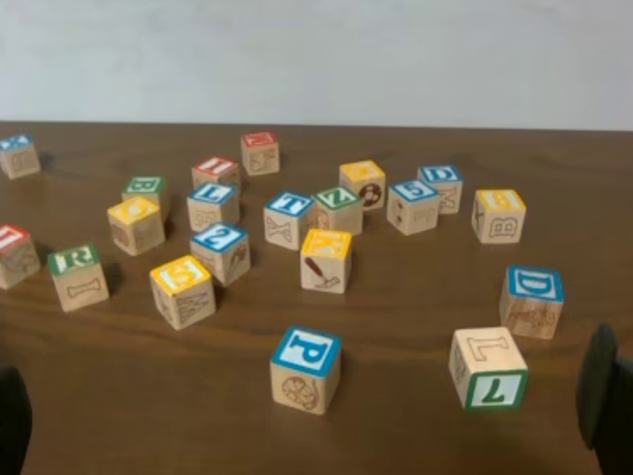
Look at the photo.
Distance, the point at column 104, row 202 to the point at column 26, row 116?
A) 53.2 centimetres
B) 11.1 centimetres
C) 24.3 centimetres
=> C)
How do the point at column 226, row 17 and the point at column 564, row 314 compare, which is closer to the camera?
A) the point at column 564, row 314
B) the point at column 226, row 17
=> A)
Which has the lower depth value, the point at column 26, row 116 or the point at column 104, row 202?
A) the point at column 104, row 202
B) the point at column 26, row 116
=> A)
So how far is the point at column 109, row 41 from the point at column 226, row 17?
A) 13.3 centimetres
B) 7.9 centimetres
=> A)
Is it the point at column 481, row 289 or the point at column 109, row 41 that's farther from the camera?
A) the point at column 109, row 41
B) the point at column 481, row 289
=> A)
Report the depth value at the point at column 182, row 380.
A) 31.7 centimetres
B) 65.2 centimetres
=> A)
